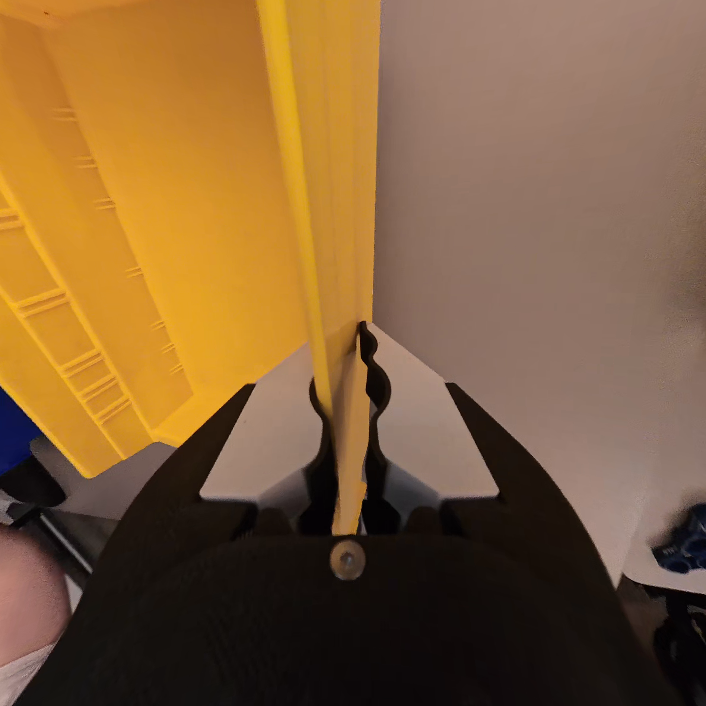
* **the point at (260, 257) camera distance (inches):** 7.1
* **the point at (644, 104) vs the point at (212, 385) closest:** point at (644, 104)
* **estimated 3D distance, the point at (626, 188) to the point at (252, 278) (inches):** 8.3
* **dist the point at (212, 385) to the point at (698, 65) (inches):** 13.1
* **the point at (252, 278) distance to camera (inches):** 7.5
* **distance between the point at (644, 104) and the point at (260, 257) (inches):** 8.0
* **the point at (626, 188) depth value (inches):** 6.0
